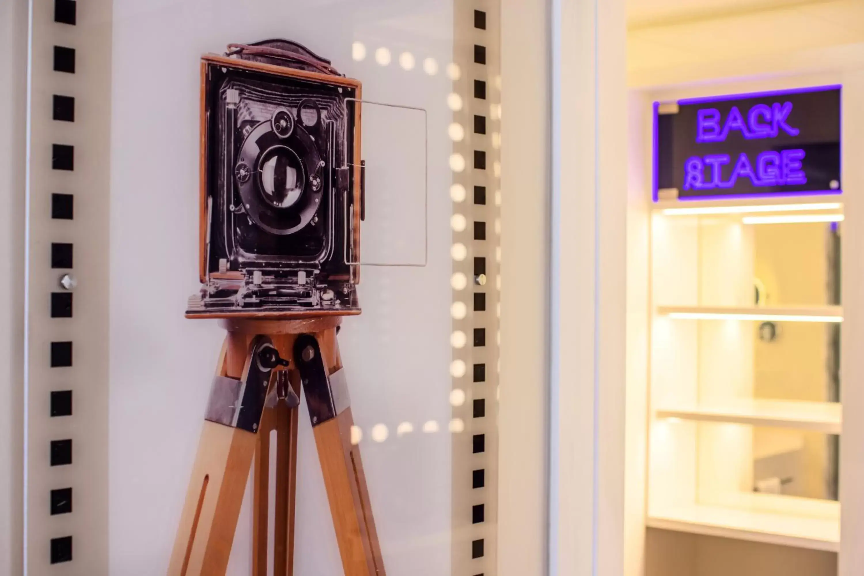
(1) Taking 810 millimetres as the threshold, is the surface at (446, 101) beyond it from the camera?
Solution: Yep.
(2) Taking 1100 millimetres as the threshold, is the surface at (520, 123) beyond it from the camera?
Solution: Yep.
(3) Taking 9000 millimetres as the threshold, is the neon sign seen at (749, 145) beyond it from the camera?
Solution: Nope.
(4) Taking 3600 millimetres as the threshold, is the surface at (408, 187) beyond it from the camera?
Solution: Nope.
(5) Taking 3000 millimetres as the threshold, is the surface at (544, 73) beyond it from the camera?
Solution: Nope.
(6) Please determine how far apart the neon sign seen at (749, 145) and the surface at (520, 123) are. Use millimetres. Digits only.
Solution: 2016
